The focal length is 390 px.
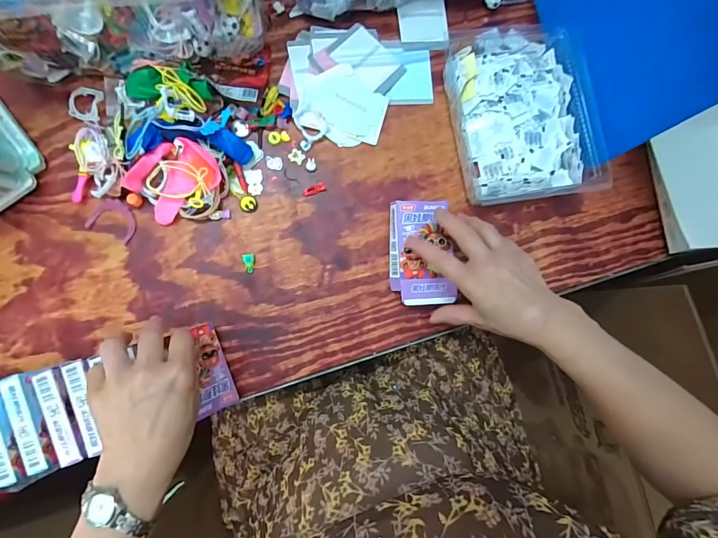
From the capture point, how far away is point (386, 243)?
47.7 cm

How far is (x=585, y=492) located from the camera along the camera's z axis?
812 millimetres

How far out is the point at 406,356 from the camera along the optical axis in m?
0.509

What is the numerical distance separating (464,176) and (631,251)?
0.242 meters

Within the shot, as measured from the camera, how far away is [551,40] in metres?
0.489

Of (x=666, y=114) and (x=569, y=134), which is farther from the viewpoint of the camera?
(x=569, y=134)

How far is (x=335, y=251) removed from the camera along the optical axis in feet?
1.551

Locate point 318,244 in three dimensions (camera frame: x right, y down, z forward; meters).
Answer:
(-0.049, -0.029, 0.472)

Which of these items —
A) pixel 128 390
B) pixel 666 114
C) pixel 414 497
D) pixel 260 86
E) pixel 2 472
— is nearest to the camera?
pixel 414 497

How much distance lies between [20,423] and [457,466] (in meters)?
0.405

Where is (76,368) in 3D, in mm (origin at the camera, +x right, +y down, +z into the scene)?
(-270, 95, 375)

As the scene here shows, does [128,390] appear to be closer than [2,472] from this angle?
Yes

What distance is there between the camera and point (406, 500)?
25.9 centimetres

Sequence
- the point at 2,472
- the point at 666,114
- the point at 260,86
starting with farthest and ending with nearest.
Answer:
1. the point at 260,86
2. the point at 666,114
3. the point at 2,472

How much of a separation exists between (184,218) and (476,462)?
0.404m

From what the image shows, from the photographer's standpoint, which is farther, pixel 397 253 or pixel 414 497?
pixel 397 253

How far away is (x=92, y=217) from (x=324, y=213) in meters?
0.266

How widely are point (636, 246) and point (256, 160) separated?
0.498 m

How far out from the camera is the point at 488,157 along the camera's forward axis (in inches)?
18.68

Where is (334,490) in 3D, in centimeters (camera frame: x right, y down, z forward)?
(-2.1, 19.5, 34.5)

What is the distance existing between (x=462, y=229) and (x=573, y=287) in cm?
19.2

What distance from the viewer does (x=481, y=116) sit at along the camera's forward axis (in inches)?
18.61

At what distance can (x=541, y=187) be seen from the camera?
46.9 centimetres
